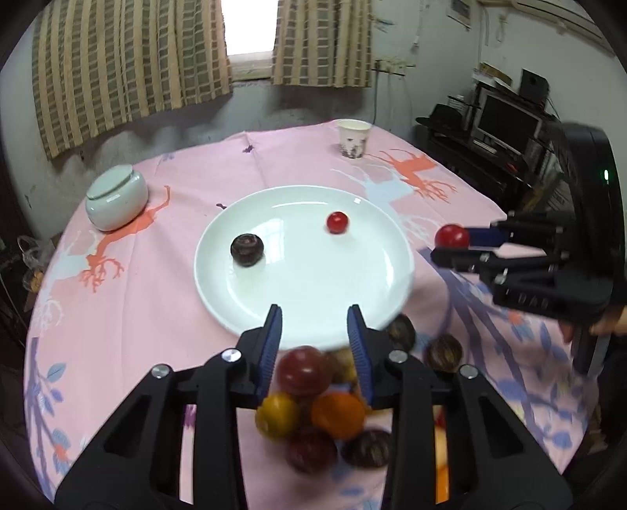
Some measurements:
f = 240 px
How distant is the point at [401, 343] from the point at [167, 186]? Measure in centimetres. 48.0 cm
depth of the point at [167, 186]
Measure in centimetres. 41.0 cm
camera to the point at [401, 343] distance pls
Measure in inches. 8.1 in
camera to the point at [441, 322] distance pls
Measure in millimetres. 242 mm
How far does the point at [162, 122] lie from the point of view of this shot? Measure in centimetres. 77.2 cm
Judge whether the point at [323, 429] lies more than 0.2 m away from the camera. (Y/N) N
